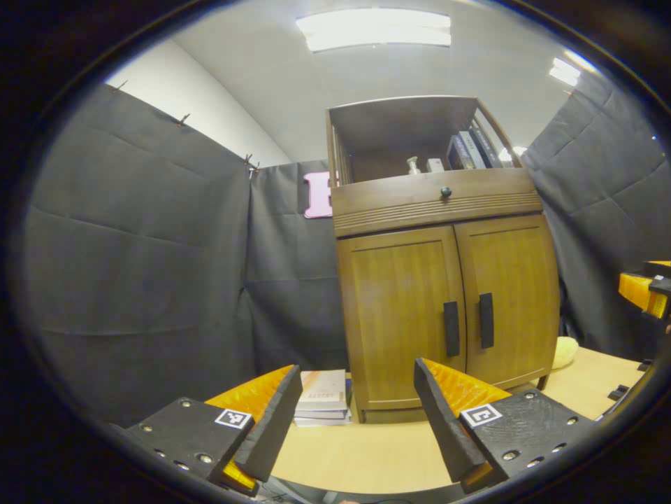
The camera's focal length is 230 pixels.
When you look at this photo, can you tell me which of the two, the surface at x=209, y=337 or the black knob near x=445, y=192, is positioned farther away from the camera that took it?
The surface at x=209, y=337
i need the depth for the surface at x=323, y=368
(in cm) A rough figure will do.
115 centimetres
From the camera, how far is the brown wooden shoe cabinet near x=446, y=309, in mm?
468 millimetres
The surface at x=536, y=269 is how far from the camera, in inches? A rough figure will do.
16 inches
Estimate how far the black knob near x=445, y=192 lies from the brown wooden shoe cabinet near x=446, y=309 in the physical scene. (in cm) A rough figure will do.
33 centimetres
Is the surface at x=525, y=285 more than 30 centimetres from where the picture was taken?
Yep
